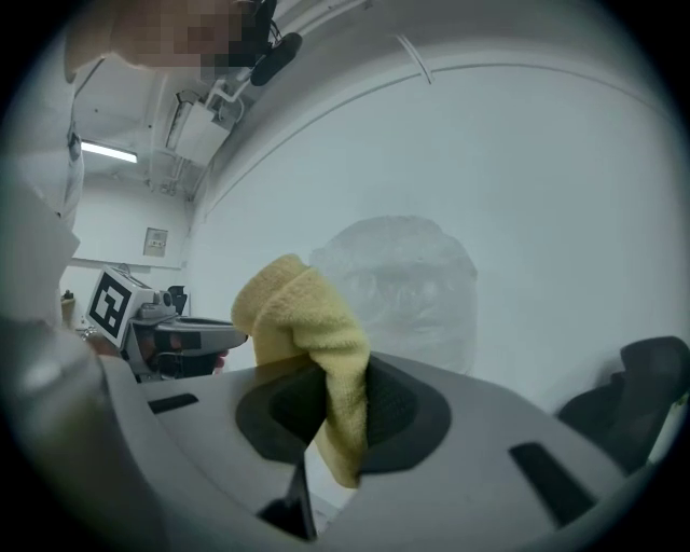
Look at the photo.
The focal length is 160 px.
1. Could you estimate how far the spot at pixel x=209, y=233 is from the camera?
1.419 metres.
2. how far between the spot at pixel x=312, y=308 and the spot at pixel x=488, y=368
0.431 metres.
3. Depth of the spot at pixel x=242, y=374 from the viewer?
0.063 metres.
